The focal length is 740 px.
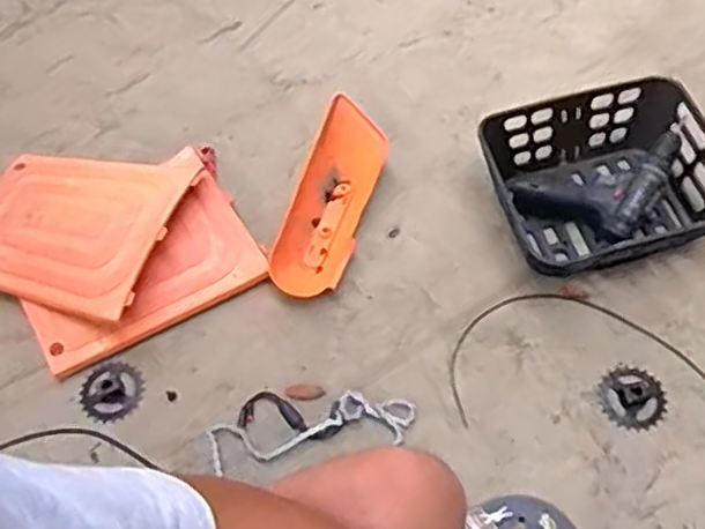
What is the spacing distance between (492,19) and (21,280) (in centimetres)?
92.1

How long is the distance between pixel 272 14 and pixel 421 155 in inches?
17.12

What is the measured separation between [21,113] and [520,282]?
0.894m

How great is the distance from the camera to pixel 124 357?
3.412ft

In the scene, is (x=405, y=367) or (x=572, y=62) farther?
(x=572, y=62)

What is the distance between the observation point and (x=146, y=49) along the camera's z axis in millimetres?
1345

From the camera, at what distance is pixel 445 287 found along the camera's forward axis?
1078mm

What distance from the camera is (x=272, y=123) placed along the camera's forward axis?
1.255 metres

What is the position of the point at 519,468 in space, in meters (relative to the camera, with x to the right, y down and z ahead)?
(0.215, 0.263, 0.954)

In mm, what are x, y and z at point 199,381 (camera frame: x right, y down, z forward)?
(-213, 163, 1029)

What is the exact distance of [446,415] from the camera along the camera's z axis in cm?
99.6

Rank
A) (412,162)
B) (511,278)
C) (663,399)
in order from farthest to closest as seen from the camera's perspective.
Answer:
(412,162), (511,278), (663,399)

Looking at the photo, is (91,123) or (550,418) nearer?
(550,418)

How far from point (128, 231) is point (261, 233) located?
0.191 meters

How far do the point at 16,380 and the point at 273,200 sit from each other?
1.476 feet

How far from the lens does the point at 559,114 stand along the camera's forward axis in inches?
44.18

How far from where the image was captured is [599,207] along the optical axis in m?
1.071

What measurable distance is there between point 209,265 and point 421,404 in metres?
0.365

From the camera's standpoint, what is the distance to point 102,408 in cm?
100.8

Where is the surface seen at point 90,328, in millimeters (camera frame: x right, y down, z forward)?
(-367, 90, 1036)

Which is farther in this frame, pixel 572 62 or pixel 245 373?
pixel 572 62

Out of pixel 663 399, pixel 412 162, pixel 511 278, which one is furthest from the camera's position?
pixel 412 162

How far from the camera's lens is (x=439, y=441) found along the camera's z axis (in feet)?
3.220
